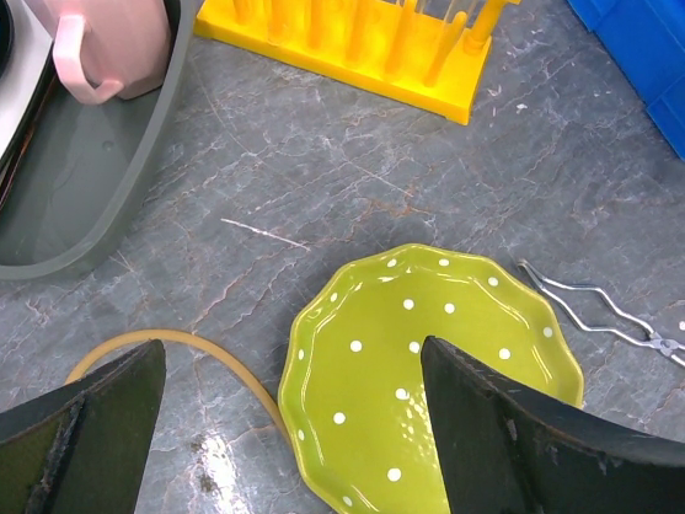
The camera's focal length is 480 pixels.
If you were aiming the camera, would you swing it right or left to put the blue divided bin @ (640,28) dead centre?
right

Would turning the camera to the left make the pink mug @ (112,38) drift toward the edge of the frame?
no

